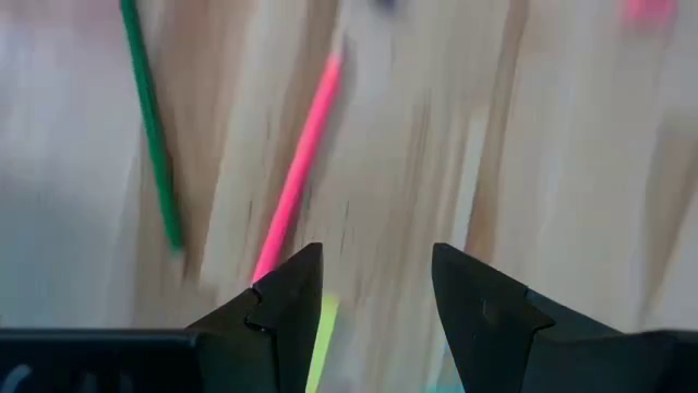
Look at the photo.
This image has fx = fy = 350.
- In your own frame, how far and which ways do you need to move to touch the pink pencil at pixel (300, 164)?
- left by 1.4 in / up by 0.4 in / forward by 3.1 in
- From this vantage point, how far off is the green pencil at pixel (153, 131)?
- 7.0 in
- Hey, is the hand aimed at the green pencil at pixel (153, 131) to within about 2 in?
- no
